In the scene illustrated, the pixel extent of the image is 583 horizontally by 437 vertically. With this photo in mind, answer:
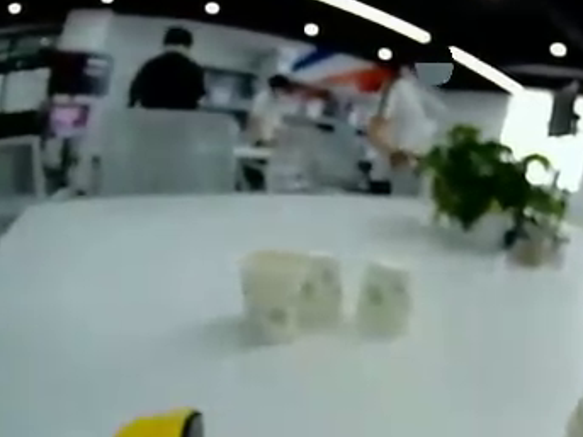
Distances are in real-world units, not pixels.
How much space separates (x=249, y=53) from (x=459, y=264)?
491.7 cm

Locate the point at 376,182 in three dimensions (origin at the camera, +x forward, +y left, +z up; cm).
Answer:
(168.9, -40.0, 17.2)

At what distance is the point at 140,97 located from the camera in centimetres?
220.7

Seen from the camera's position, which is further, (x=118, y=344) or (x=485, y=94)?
(x=485, y=94)

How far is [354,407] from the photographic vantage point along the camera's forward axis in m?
0.271

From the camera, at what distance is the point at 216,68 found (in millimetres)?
4690

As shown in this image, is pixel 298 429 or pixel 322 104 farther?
pixel 322 104

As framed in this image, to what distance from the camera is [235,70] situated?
189.23 inches

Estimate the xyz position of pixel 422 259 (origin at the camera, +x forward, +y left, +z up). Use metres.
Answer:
(0.690, -0.262, -0.081)

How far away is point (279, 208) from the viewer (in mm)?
1031

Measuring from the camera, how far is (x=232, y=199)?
1.077 m

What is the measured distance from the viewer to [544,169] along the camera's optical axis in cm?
73.7

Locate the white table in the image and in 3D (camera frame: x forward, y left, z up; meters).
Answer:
(153,352), at (0.326, 0.144, -0.124)

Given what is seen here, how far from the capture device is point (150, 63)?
7.234 ft

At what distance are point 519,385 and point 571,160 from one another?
208.08 inches

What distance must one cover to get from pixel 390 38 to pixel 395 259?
559.3 centimetres

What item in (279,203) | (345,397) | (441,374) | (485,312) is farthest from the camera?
(279,203)

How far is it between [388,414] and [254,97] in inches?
202.17
